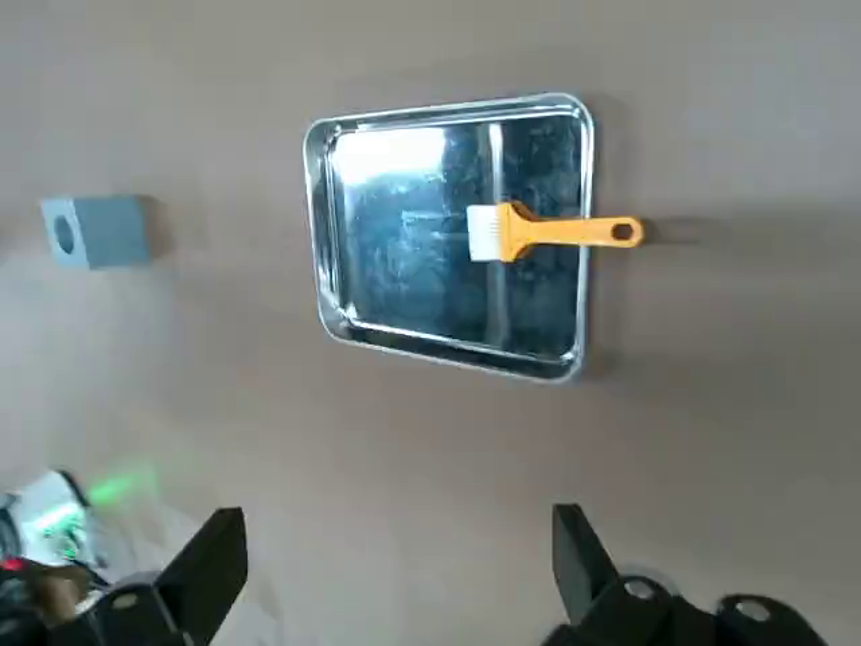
For the fingertips to be even with the brush at column 549, row 232, the arm must advance 22.7 centimeters.
Lining the jaws up with the brush at column 549, row 232 requires a translation of 9.1 centimeters right and 9.5 centimeters up.
